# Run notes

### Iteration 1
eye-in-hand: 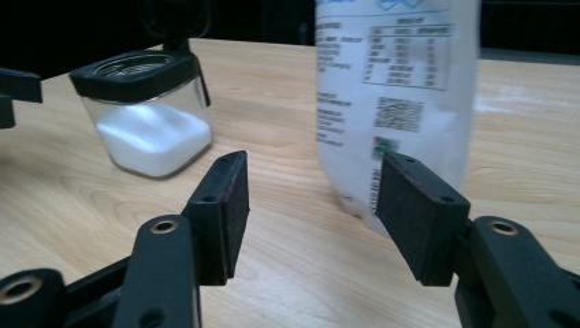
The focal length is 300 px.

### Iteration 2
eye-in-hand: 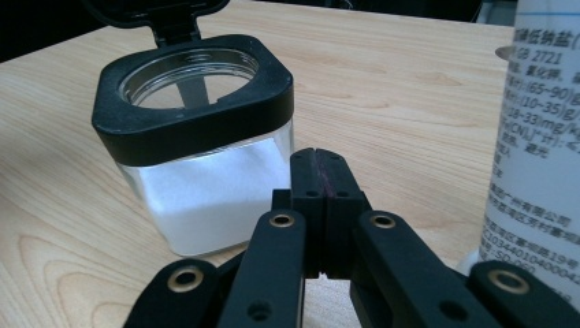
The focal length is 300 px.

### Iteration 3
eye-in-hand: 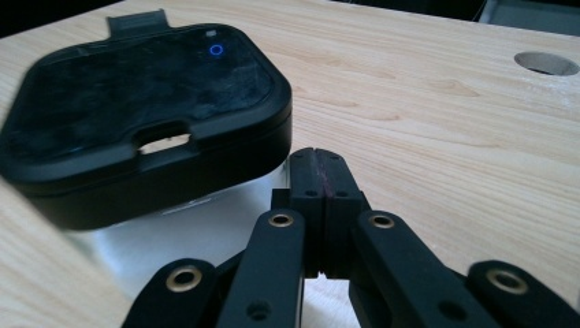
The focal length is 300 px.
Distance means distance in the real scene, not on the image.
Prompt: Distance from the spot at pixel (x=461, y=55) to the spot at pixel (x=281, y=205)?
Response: 29.1 centimetres

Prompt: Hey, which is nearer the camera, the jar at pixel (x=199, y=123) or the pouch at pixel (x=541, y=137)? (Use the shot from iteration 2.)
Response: the pouch

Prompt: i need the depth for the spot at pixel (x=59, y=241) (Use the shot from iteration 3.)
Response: 14.9 centimetres

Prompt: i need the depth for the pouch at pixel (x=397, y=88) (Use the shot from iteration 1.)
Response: 13.9 centimetres

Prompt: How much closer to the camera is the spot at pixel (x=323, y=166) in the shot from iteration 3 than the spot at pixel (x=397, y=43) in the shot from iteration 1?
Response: 3.9 centimetres

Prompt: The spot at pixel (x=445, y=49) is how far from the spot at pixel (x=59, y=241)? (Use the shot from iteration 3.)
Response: 34.7 centimetres

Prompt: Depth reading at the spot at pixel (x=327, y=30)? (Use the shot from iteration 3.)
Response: 34.3 centimetres

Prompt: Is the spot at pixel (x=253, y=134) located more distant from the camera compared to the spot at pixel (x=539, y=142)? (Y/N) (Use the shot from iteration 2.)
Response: Y

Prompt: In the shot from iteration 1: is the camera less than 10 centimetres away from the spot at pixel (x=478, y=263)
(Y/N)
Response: Y

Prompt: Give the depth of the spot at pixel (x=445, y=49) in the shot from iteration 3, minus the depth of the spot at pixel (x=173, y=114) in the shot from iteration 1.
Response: 7.4 centimetres

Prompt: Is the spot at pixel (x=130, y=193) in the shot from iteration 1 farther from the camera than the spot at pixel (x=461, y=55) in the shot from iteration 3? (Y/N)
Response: N

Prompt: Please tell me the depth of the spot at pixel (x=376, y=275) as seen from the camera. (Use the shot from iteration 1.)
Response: 15.6 centimetres

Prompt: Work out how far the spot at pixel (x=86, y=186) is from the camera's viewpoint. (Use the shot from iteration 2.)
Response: 19.6 centimetres

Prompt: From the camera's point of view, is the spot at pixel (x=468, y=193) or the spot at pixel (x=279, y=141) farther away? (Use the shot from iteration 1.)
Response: the spot at pixel (x=279, y=141)

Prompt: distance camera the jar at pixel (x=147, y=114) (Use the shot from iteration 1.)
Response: 20.9 centimetres

